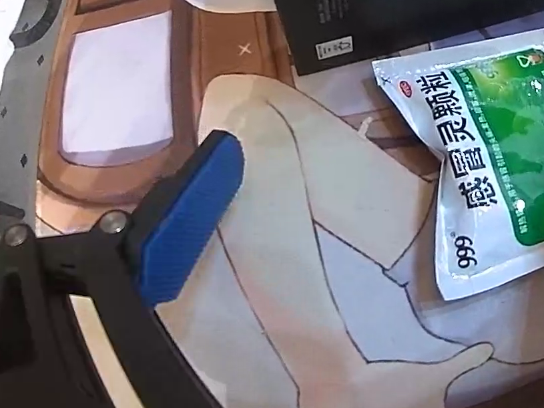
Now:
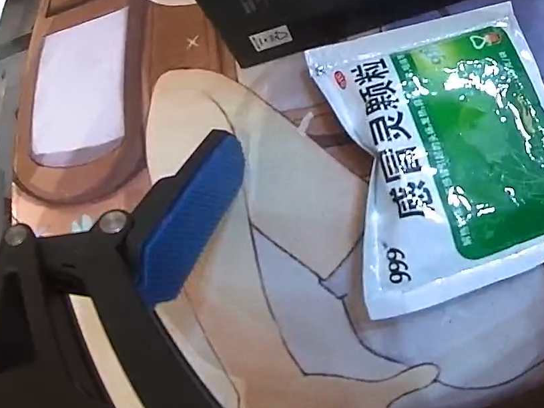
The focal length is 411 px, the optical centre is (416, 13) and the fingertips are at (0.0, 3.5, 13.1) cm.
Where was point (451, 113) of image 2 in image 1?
[506, 120]
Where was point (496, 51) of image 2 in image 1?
[539, 69]
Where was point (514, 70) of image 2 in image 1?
out of view
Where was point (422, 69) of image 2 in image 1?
[480, 82]
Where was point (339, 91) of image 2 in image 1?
[404, 98]
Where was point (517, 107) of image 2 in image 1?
out of view
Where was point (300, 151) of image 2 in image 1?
[359, 152]
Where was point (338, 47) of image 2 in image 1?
[401, 59]
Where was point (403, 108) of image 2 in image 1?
[466, 114]
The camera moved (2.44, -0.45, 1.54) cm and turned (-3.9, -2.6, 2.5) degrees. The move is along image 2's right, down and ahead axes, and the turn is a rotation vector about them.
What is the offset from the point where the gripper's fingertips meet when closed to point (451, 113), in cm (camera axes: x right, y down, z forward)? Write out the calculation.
In image 1: (506, 120)
Lens distortion: small
With the camera's turn undone = (506, 120) rotated by (3.9, 2.6, -2.5) degrees = (528, 87)
Disparity in x = 528 - 451 = 77 px
Pixels from centre = 528 - 416 = 112 px
Depth = (focal length * move right - pixels from centre * move ahead) / disparity = (411 * 2.44 - 112 * 1.54) / 77 = (1002.84 - 172.48) / 77 = 830.36 / 77 = 10.8 cm
Right of the camera = (x - centre x) * depth / focal length = (451 - 416) * 10.8 / 411 = 0.9 cm
Down from the camera = (y - centre y) * depth / focal length = (113 - 13) * 10.8 / 411 = 2.6 cm
From the fingertips = (right, down, depth) - fingertips = (0.9, 2.6, 10.8) - (0.0, 3.5, 13.1) = (0.9, -0.9, -2.3) cm
Is that point where the fingertips would close? maybe
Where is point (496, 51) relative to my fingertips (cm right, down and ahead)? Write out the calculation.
In image 1: (539, 69)
Lens distortion: small
With the camera's turn undone = (539, 69) rotated by (3.9, 2.6, -2.5) degrees = (560, 35)
Disparity in x = 560 - 496 = 64 px
Pixels from centre = 560 - 416 = 144 px
Depth = (focal length * move right - pixels from centre * move ahead) / disparity = (411 * 2.44 - 144 * 1.54) / 64 = (1002.84 - 221.76) / 64 = 781.08 / 64 = 12.2 cm
Right of the camera = (x - centre x) * depth / focal length = (496 - 416) * 12.2 / 411 = 2.4 cm
Down from the camera = (y - centre y) * depth / focal length = (51 - 13) * 12.2 / 411 = 1.1 cm
From the fingertips = (right, down, depth) - fingertips = (2.4, 1.1, 12.2) - (0.0, 3.5, 13.1) = (2.4, -2.4, -0.9) cm
Is that point where the fingertips would close? no
